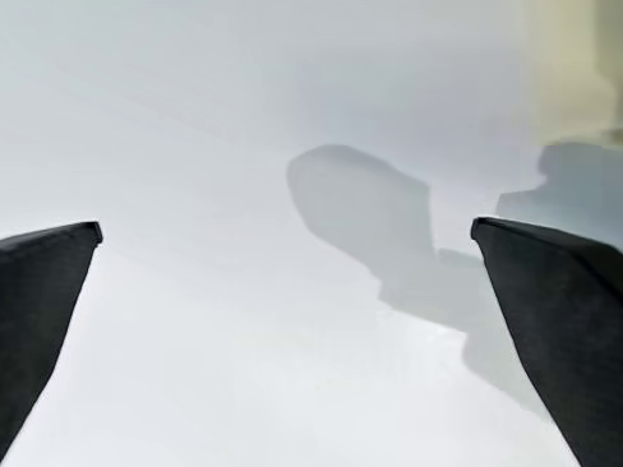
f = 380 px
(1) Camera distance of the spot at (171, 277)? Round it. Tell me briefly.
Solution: The depth at the spot at (171, 277) is 0.19m.
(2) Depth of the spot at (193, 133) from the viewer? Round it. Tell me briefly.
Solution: The depth at the spot at (193, 133) is 0.18m.
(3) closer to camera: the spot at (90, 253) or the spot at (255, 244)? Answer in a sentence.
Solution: Of the spot at (255, 244) and the spot at (90, 253), the one nearer the lens is the spot at (90, 253).
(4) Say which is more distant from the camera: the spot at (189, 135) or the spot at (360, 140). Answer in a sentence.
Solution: Depth comparison of the spot at (189, 135) and the spot at (360, 140): the farther is the spot at (189, 135).
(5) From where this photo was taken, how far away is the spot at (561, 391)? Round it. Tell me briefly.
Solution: The spot at (561, 391) sits 0.07m from the camera.
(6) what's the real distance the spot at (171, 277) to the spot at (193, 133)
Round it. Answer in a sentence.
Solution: The distance of the spot at (171, 277) from the spot at (193, 133) is about 0.07m.
